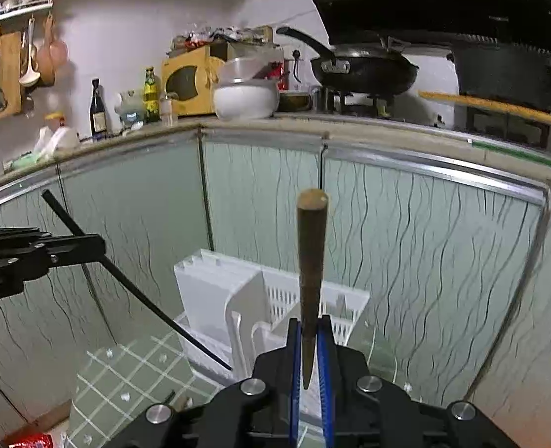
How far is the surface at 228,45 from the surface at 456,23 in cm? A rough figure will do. Approximately 79 cm.
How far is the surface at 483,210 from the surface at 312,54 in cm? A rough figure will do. Approximately 107 cm.
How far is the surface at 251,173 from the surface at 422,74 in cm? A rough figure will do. Approximately 71 cm.
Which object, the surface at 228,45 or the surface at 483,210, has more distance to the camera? The surface at 228,45 is further away.
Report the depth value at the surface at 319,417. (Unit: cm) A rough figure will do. About 31 cm from the camera.
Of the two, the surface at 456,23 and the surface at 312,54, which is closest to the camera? The surface at 456,23 sits closer.
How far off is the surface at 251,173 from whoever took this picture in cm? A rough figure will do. 80 cm from the camera.
